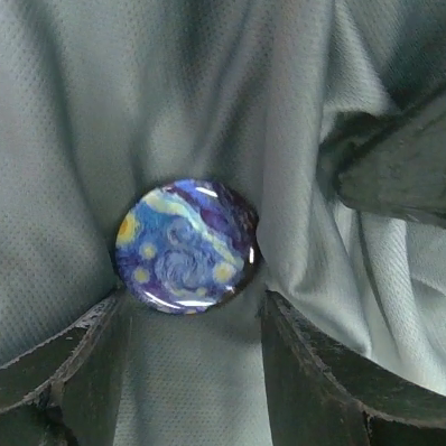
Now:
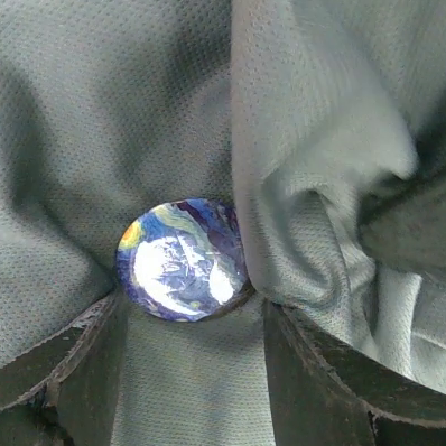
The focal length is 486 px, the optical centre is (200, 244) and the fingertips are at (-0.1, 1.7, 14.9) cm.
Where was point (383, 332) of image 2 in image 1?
[381, 284]
